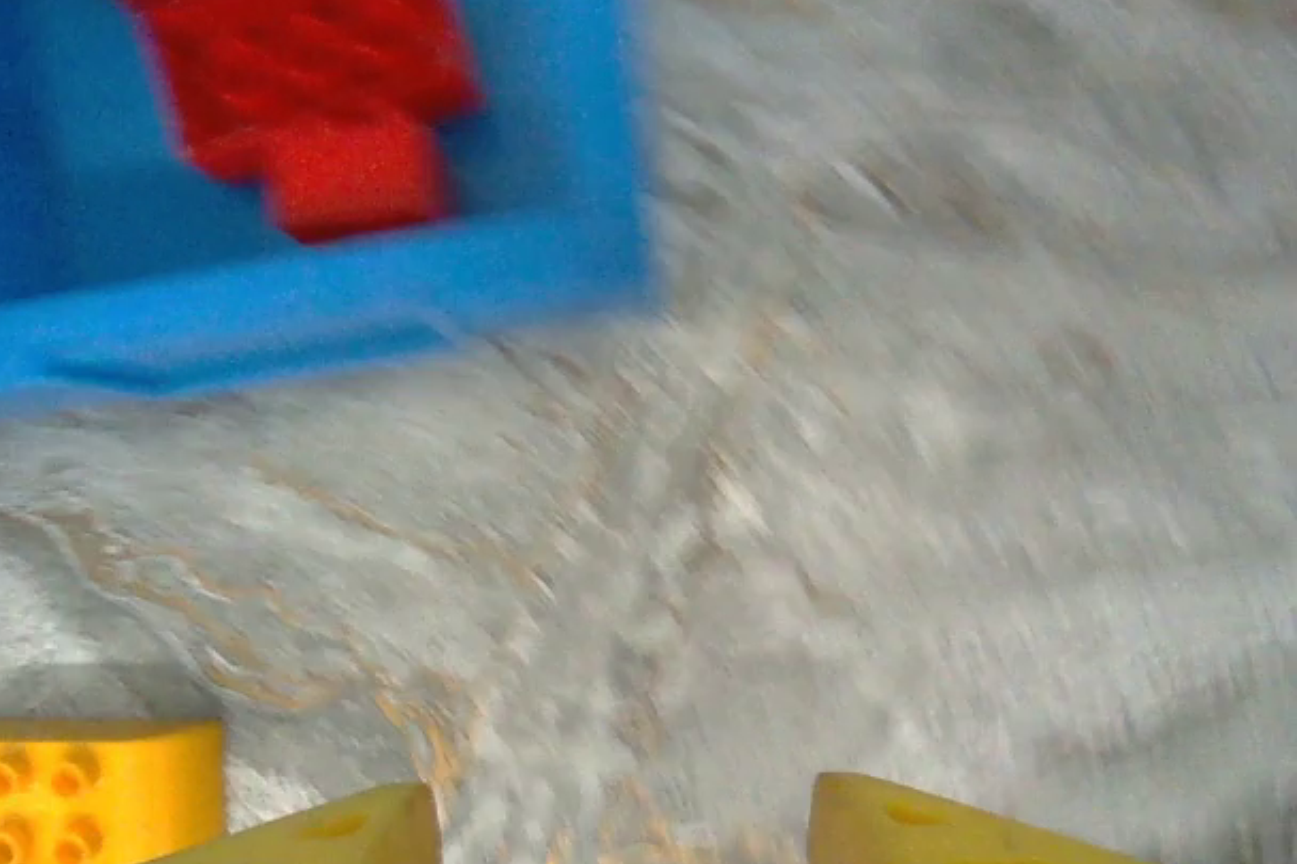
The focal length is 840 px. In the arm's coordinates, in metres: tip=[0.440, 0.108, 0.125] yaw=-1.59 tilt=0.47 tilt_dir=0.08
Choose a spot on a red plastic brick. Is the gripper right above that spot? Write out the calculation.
Red plastic brick: pixel (342, 182)
Going straight down, the gripper lands at: (646, 663)
Error right in the picture ~ -0.058 m
Error up in the picture ~ 0.104 m
Picture right, in the arm's axes = (cos(yaw), sin(yaw)) = (cos(-1.59), sin(-1.59)) = (-0.019, -1.000)
Picture up, in the arm's axes = (-sin(yaw), cos(yaw)) = (1.000, -0.019)
Move = error right * picture right + error up * picture up = -0.058 * (-0.019, -1.000) + 0.104 * (1.000, -0.019) = (0.105, 0.056) m
New position = tip + move = (0.440, 0.108) + (0.105, 0.056) = (0.545, 0.164) m
Distance to move = sqrt(0.105**2 + 0.056**2) = 0.119 m
Lined up (within 0.02 m)? 0.119 >= 0.02, so no
